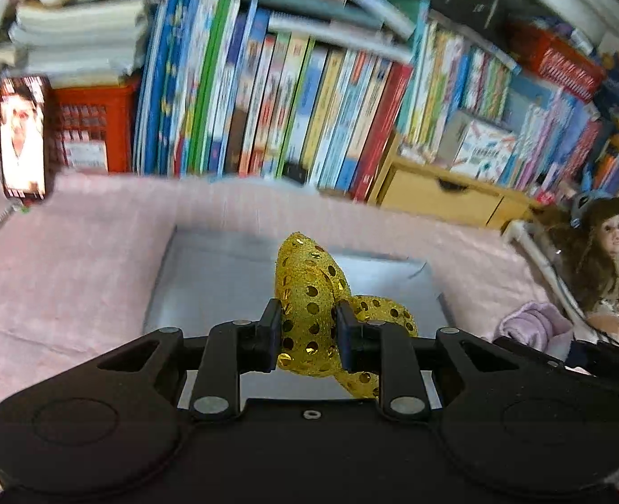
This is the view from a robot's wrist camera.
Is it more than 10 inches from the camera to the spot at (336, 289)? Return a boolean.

false

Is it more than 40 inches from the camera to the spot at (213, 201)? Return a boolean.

false

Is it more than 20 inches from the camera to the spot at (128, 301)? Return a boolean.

false

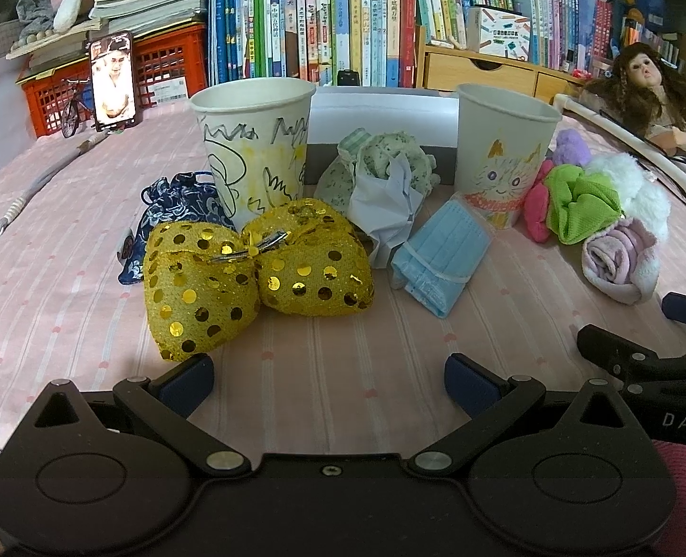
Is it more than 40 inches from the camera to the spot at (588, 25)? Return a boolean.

false

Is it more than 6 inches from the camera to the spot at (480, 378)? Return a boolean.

false

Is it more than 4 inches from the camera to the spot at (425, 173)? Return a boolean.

true

